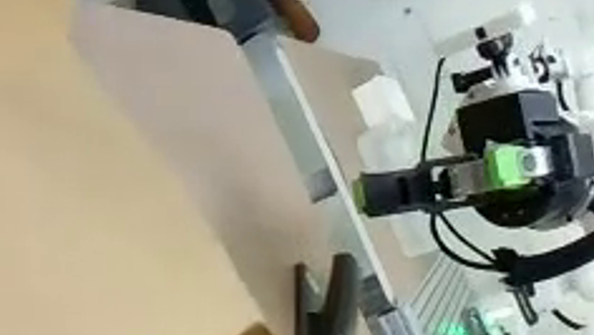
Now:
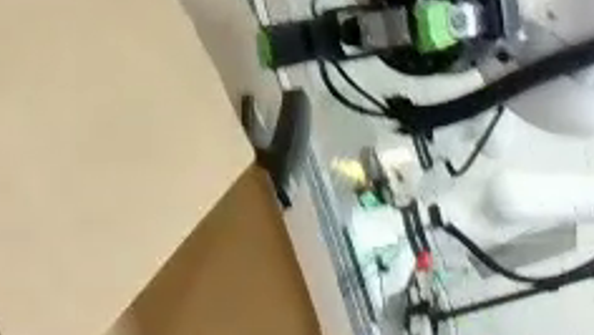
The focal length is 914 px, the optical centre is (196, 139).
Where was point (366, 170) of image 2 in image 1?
[468, 330]
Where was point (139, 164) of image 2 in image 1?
[118, 325]
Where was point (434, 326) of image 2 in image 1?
out of view
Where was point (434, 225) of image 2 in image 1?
out of view
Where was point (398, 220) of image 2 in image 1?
out of view
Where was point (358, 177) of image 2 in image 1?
out of view
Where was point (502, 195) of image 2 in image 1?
out of view
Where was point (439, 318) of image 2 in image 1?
out of view
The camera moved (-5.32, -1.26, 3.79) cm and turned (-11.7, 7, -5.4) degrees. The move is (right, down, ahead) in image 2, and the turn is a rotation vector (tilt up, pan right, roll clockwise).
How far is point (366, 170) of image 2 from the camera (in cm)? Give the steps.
In image 1: (468, 330)
Lens distortion: too large to triangulate
Estimated depth ≈ 216.6 cm
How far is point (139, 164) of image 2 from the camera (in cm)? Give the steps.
In image 1: (118, 325)
Lens distortion: small
With the camera's turn undone = (118, 325) rotated by (11.7, -7, 5.4) degrees = (-2, 124)
Disparity in x = -2 - 139 = -141 px
Pixels from centre = -2 - 196 = -198 px
Depth = (focal length × move right - pixels from centre × move ahead) / disparity = (914 × (-5.32) - (-198) × 3.79) / (-141) = (-4862.48 - (-750.42)) / (-141) = -4112.06 / (-141) = 29.2 cm
